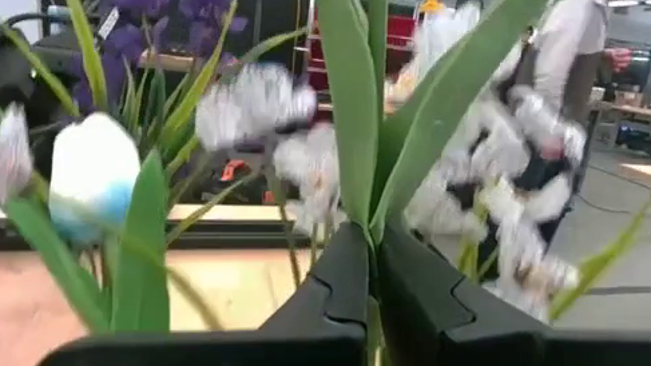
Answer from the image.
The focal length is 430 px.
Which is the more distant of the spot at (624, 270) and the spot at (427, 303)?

The spot at (624, 270), I'd say.

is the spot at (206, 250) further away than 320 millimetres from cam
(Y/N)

Y.

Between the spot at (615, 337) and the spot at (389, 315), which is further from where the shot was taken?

The spot at (389, 315) sits farther back.

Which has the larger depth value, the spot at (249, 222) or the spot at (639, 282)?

The spot at (639, 282) sits farther back.

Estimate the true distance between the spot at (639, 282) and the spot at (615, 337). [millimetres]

It comes to 3257 millimetres.

